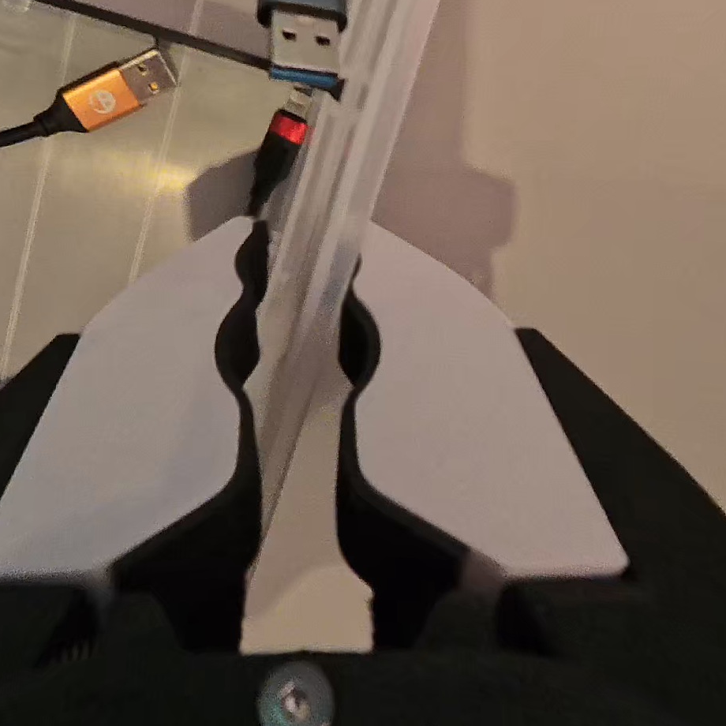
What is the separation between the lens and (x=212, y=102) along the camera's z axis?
174 millimetres

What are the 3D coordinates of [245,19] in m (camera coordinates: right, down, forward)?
(-0.034, -0.099, 0.165)

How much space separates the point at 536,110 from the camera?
18.1 centimetres

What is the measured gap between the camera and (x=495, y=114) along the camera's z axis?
7.12 inches

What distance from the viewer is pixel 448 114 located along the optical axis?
180 millimetres

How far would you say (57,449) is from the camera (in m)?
0.076

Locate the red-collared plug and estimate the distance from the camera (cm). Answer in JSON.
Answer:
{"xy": [286, 132], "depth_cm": 16.9}

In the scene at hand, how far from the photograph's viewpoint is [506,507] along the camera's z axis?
0.248ft

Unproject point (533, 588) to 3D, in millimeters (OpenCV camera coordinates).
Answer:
(16, 21, 69)

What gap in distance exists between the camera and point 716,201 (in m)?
0.194

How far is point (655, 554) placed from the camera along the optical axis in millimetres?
72
